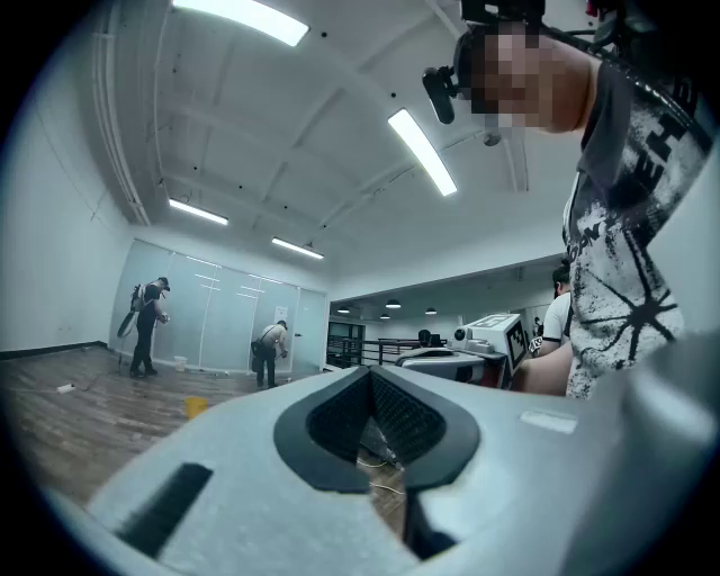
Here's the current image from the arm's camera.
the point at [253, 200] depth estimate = 315 cm.
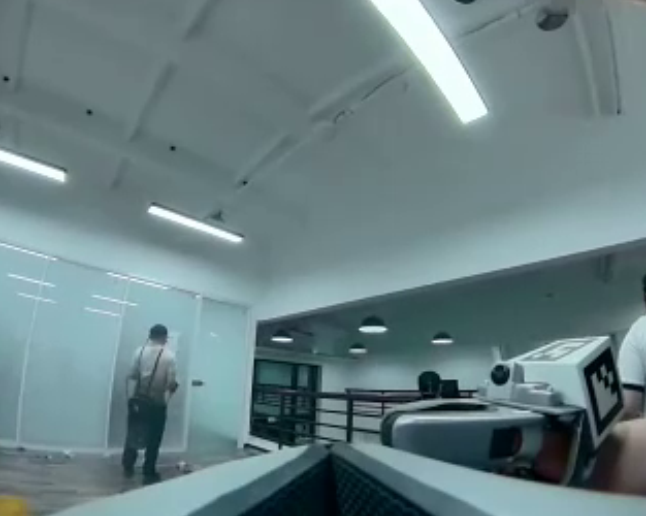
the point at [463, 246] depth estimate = 315 cm.
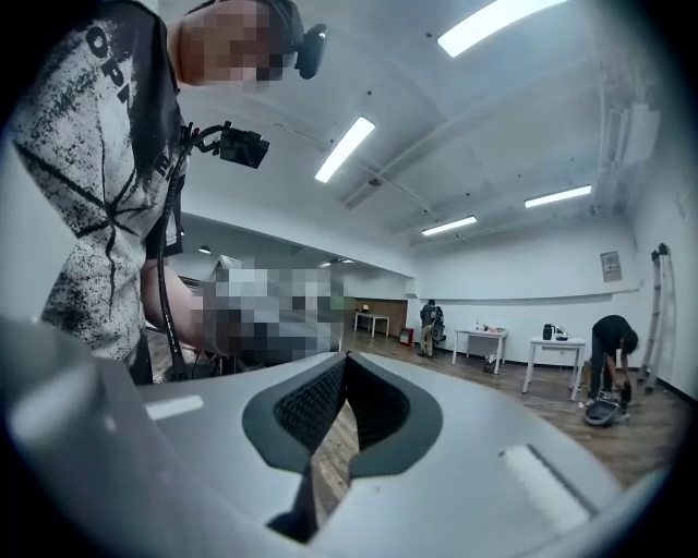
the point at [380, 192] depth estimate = 350 cm.
